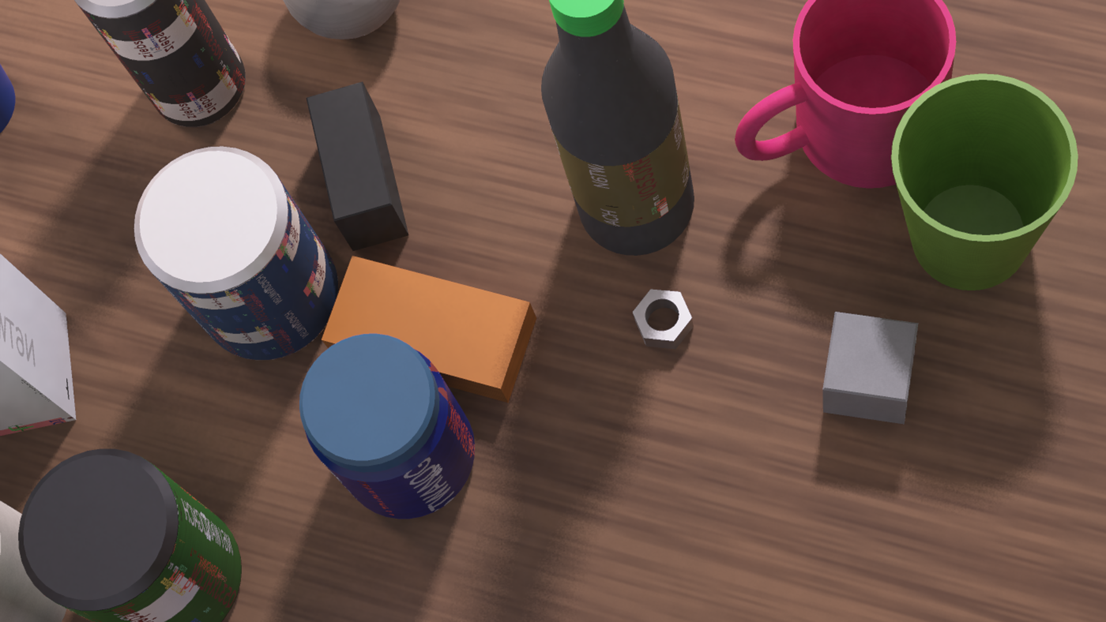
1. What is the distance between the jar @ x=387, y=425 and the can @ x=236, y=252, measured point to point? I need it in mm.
about 109 mm
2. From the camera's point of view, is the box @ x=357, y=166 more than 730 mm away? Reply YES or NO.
YES
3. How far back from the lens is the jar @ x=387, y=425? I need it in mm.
about 897 mm
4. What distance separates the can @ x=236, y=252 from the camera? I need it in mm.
about 923 mm
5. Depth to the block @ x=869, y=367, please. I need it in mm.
about 938 mm
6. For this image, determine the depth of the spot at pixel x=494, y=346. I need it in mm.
about 982 mm
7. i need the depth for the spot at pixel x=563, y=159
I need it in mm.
about 934 mm
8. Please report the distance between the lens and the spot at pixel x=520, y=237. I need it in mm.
about 1026 mm
